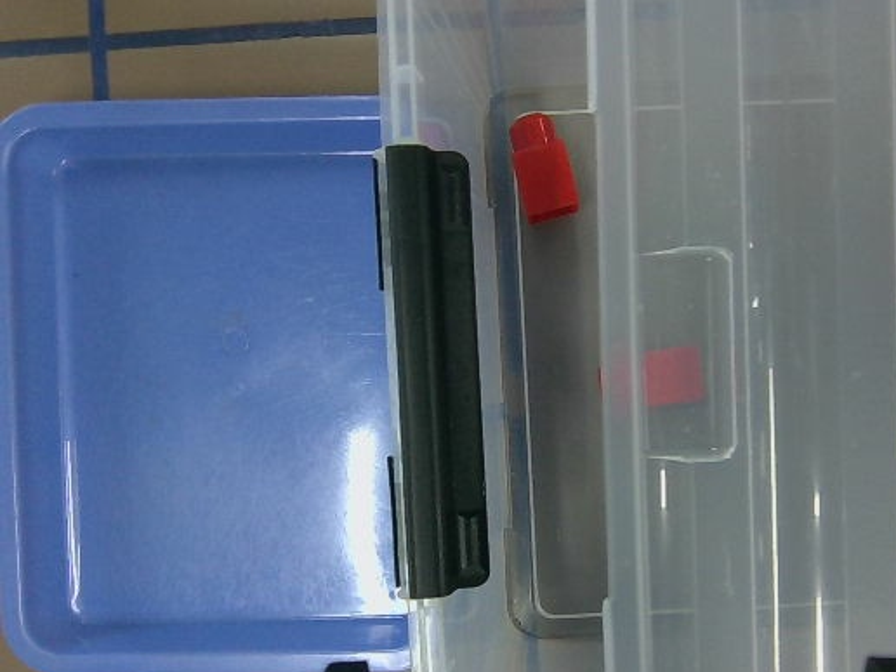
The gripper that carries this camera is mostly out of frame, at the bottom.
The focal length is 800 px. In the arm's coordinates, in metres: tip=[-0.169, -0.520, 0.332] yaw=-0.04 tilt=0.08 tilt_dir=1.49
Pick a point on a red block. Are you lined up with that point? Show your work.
Red block: at (542, 165)
Where the gripper would land: (579, 459)
Error right in the image ~ -0.020 m
Error up in the image ~ 0.170 m
Image right, in the arm's axes = (cos(yaw), sin(yaw)) = (cos(-0.04), sin(-0.04)) = (0.999, -0.040)
Image up, in the arm's axes = (-sin(yaw), cos(yaw)) = (0.040, 0.999)
Move = error right * image right + error up * image up = -0.020 * (0.999, -0.040) + 0.170 * (0.040, 0.999) = (-0.013, 0.171) m
Target = tip + move = (-0.169, -0.520) + (-0.013, 0.171) = (-0.182, -0.349) m
Distance to move = sqrt((-0.013)**2 + 0.171**2) = 0.171 m
Lined up (within 0.02 m)? 0.171 >= 0.02, so no
